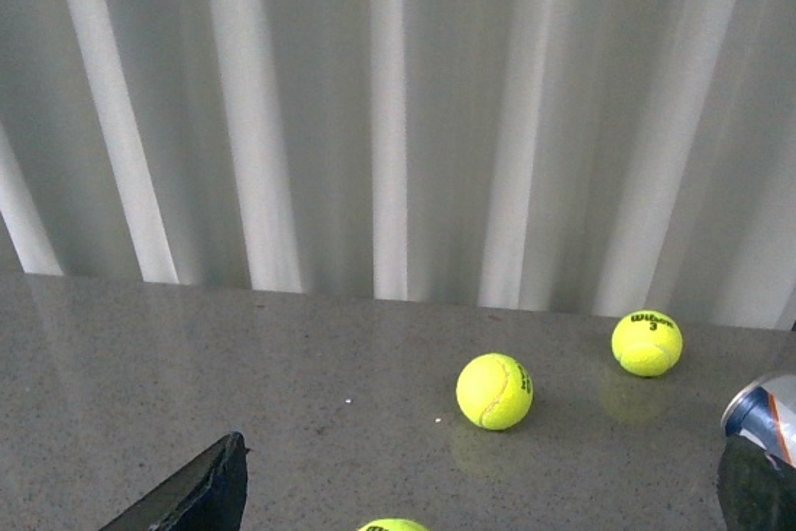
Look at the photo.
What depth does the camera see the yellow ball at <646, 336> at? 581 mm
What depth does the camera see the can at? 375 mm
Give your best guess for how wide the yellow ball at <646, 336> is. 67 mm
